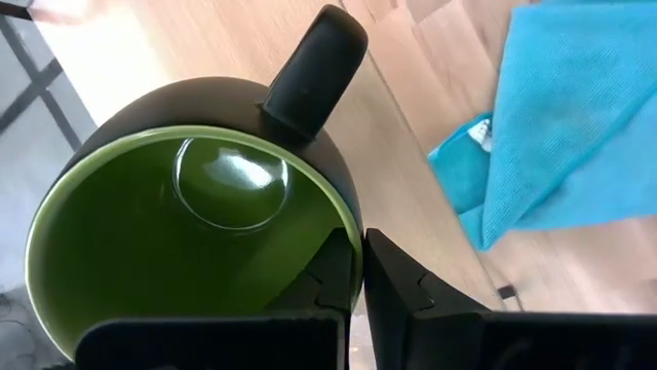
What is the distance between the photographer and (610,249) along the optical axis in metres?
0.294

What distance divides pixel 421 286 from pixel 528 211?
0.911ft

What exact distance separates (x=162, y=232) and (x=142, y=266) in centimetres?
1.5

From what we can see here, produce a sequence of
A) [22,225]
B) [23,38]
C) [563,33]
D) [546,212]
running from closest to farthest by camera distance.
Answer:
1. [563,33]
2. [546,212]
3. [23,38]
4. [22,225]

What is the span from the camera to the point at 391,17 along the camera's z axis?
1.005 feet

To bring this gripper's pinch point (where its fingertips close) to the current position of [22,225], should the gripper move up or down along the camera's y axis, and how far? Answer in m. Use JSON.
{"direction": "down", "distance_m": 0.187}

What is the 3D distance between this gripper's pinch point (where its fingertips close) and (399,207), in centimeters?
9.4

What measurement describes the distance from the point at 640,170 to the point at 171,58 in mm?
355

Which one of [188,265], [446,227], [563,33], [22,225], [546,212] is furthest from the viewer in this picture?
[22,225]

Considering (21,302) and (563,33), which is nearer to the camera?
(563,33)

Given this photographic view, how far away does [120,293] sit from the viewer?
0.111 metres

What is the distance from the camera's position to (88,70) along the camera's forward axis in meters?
0.233

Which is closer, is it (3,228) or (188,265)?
(188,265)

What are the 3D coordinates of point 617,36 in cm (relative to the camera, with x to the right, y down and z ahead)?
(21.2, -11.2, 24.4)

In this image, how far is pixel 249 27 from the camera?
0.195 metres

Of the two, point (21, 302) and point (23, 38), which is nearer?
point (23, 38)

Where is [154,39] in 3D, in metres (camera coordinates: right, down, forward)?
(-0.114, -0.096, 0.212)

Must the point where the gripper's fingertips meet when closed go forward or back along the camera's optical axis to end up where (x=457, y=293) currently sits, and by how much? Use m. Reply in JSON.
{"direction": "back", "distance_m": 0.044}

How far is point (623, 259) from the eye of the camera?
0.292 meters

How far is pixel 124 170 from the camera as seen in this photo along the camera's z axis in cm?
11.5

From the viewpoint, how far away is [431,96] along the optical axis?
313 millimetres

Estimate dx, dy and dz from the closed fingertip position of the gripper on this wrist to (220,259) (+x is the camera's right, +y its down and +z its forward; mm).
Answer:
(-57, 11, 30)

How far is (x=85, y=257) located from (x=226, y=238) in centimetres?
5.2

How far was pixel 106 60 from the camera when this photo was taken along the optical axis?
0.742 feet

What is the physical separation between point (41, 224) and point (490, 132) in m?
0.309

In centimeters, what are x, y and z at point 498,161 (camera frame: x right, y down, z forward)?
(14.5, -2.2, 28.6)

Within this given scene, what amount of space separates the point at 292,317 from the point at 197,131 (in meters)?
0.056
